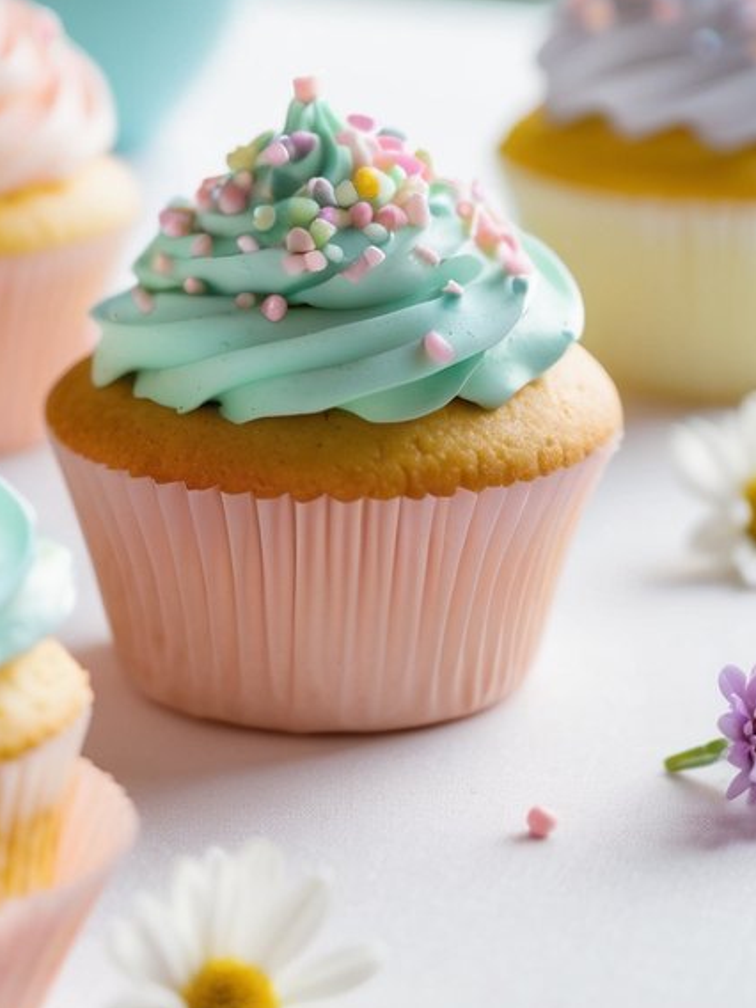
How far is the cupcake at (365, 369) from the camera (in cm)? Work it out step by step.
Opposite edges: (312, 81), (312, 734)
Physical span: about 8.1 cm
Span in pixels = 734 - 81 = 653 px
Focal length: about 6280 px
Depth = focal length * physical span / span in pixels = 6280 * 8.1 / 653 = 77.9 cm
